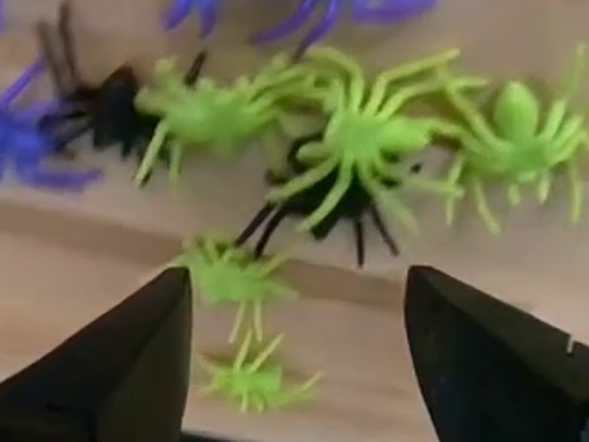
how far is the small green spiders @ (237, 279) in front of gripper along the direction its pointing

14 millimetres

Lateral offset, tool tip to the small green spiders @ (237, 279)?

14 millimetres left

